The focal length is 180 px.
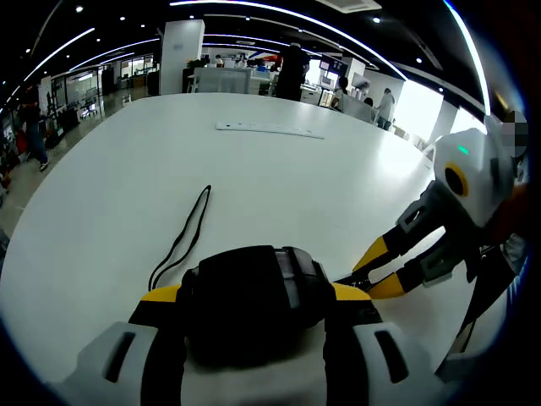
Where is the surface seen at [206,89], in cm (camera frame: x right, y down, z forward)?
(-48.9, -100.9, 124.4)

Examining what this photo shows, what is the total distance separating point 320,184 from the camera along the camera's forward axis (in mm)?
280

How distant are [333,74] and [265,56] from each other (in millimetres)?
3329

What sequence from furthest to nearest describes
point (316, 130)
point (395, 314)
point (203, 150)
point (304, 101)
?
1. point (304, 101)
2. point (316, 130)
3. point (203, 150)
4. point (395, 314)

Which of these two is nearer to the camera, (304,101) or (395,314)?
(395,314)

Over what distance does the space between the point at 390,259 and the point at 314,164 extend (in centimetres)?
22.9

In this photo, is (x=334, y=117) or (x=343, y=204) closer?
(x=343, y=204)

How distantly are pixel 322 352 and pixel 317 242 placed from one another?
0.119 m

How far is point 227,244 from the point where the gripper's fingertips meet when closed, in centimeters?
7.0

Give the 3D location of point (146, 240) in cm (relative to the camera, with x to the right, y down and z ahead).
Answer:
(-12.0, 3.5, 15.3)

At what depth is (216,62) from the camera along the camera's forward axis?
4.176 meters

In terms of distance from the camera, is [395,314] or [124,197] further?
[124,197]

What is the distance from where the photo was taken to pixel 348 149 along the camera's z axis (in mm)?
451

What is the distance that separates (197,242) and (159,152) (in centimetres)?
21.1

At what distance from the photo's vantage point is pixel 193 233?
17.2cm

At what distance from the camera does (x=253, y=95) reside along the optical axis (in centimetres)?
83.4

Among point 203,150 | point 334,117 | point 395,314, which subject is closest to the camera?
point 395,314

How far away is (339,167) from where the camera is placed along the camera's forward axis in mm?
342

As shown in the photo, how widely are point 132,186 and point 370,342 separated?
28.9 centimetres

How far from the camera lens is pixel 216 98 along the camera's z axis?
2.172ft

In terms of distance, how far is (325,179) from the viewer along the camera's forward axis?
0.294m

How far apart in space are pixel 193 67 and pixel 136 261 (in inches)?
143.25

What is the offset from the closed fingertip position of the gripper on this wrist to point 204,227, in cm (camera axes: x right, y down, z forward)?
(-6.6, -3.7, 6.5)

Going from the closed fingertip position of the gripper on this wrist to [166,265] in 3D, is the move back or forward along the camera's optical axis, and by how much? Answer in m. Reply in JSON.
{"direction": "forward", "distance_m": 0.025}

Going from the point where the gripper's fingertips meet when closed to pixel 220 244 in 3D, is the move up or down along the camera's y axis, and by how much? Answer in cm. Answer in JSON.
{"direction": "up", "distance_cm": 2.1}

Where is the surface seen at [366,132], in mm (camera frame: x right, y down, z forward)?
(523, -375, 740)

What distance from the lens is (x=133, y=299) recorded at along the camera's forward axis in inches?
4.26
